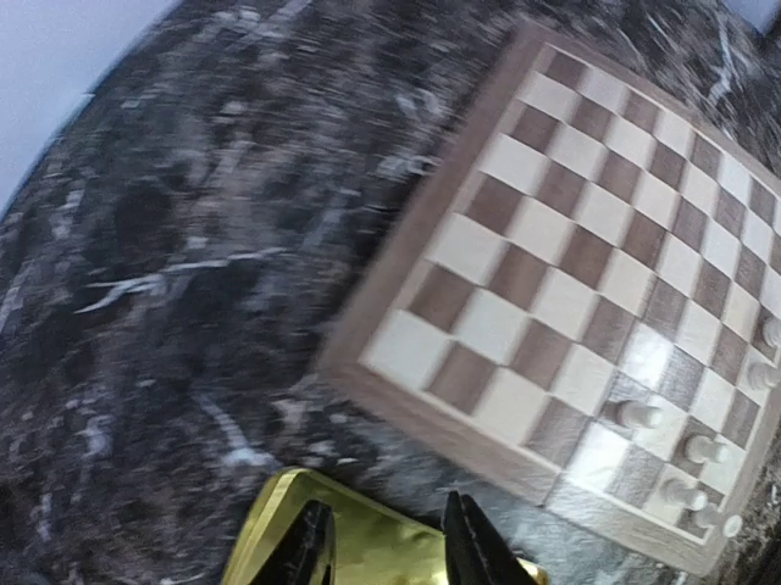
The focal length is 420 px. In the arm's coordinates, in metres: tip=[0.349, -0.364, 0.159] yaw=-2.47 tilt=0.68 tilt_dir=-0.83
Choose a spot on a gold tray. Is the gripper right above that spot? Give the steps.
Gold tray: at (383, 547)
Where the gripper would land: (403, 452)
Gap right in the picture ≈ -0.012 m
Gap up in the picture ≈ -0.058 m
Picture right, in the arm's axes = (cos(yaw), sin(yaw)) = (cos(-2.47), sin(-2.47)) = (-0.783, -0.622)
Picture up, in the arm's axes = (-sin(yaw), cos(yaw)) = (0.622, -0.783)
Move = gap right × picture right + gap up × picture up = -0.012 × (-0.783, -0.622) + (-0.058) × (0.622, -0.783) = (-0.027, 0.053) m
New position = tip + move = (0.349, -0.364) + (-0.027, 0.053) = (0.322, -0.311) m
Length of the move = √((-0.027)² + 0.053²) = 0.059 m
Lined up (within 0.02 m)? 0.059 ≥ 0.02, so no
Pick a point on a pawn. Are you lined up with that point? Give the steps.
Pawn: at (636, 414)
Where the gripper would land: (403, 452)
Gap right in the picture ≈ 0.129 m
Gap up in the picture ≈ 0.011 m
Picture right, in the arm's axes = (cos(yaw), sin(yaw)) = (cos(-2.47), sin(-2.47)) = (-0.783, -0.622)
Picture up, in the arm's axes = (-sin(yaw), cos(yaw)) = (0.622, -0.783)
Move = gap right × picture right + gap up × picture up = 0.129 × (-0.783, -0.622) + 0.011 × (0.622, -0.783) = (-0.094, -0.089) m
New position = tip + move = (0.349, -0.364) + (-0.094, -0.089) = (0.255, -0.453) m
Length of the move = √((-0.094)² + (-0.089)²) = 0.129 m
Lined up (within 0.02 m)? 0.129 ≥ 0.02, so no
